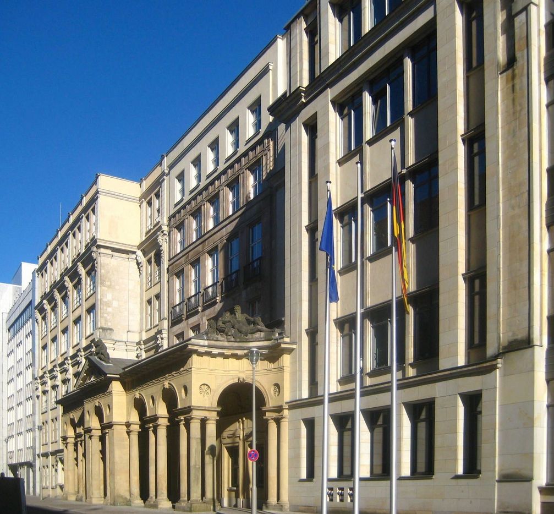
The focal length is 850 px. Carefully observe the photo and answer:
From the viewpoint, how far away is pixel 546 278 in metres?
22.4

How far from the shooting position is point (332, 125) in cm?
3334

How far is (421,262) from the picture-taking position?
90.2ft

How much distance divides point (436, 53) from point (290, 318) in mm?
12474

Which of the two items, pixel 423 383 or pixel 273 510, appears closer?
pixel 423 383

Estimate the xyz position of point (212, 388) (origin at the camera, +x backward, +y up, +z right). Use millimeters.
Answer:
(-36750, -5690, -2780)

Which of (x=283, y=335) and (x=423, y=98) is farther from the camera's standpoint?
(x=283, y=335)

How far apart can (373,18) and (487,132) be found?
9184mm

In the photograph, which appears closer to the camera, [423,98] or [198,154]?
[423,98]

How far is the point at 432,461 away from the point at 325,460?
4.01 metres

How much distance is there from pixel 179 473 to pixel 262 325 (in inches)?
297

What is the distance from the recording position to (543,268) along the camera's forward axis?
22.5m

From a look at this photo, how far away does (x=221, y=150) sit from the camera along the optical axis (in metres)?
47.9

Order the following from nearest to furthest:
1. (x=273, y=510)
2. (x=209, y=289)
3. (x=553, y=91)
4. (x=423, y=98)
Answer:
1. (x=553, y=91)
2. (x=423, y=98)
3. (x=273, y=510)
4. (x=209, y=289)

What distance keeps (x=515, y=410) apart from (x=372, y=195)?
1063cm

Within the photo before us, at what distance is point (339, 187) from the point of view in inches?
1288

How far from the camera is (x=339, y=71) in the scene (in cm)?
3272

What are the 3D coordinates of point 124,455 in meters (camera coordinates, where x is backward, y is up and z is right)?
(-47.06, -10.97, -8.46)

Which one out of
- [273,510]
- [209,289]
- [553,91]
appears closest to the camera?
[553,91]

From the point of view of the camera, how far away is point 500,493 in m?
22.5

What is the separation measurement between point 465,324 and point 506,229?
3.29m

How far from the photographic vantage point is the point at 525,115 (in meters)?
23.2

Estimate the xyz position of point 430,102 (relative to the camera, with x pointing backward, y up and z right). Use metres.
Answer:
(-27.72, 5.03, 5.00)
